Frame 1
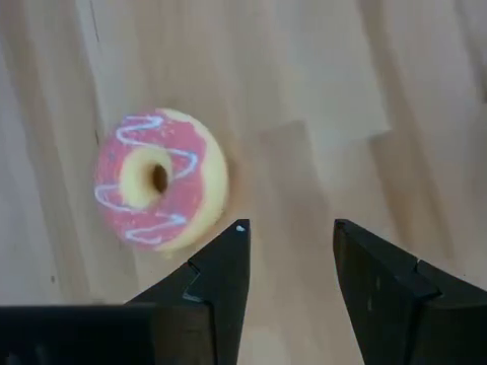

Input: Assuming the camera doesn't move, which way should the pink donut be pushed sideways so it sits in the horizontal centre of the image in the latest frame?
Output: right
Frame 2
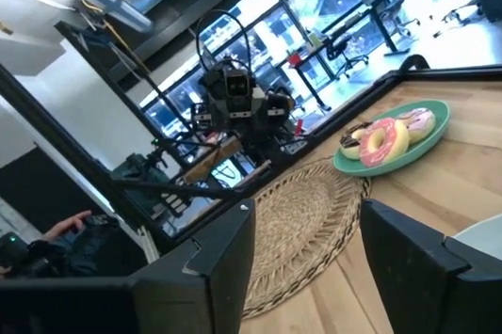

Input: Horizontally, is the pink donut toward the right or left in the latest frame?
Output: right
